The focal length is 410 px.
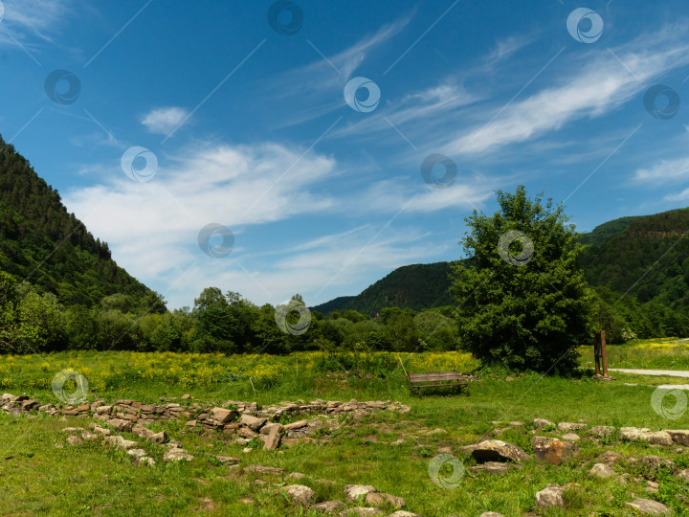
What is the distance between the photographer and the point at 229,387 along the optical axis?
2160 centimetres

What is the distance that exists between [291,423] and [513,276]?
15636 mm

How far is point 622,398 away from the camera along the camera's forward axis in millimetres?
16600

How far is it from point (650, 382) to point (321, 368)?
680 inches

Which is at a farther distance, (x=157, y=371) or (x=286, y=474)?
(x=157, y=371)

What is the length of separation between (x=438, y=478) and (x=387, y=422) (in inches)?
218

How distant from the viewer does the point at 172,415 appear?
14.8 metres

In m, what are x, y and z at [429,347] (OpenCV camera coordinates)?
(16.13, 16.94, 77.43)

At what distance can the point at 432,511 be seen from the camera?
6.60 metres

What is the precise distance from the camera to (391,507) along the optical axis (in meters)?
6.68

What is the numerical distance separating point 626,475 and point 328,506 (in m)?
5.23

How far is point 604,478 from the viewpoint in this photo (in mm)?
7011

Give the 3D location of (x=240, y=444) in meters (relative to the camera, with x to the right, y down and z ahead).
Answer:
(-3.04, 5.46, 11.94)

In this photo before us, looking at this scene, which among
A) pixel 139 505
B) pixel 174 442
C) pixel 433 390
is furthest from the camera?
pixel 433 390

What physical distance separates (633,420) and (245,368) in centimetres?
2175

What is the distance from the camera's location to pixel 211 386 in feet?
72.0

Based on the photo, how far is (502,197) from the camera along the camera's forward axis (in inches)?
999

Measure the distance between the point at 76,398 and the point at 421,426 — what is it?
14924 mm

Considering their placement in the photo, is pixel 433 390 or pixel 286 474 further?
pixel 433 390

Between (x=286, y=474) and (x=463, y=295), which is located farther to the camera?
(x=463, y=295)

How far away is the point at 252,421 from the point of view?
13.1 metres

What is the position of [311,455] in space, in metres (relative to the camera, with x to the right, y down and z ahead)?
(-0.84, 5.04, 10.43)

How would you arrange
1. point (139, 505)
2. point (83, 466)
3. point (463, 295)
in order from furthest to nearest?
point (463, 295) → point (83, 466) → point (139, 505)
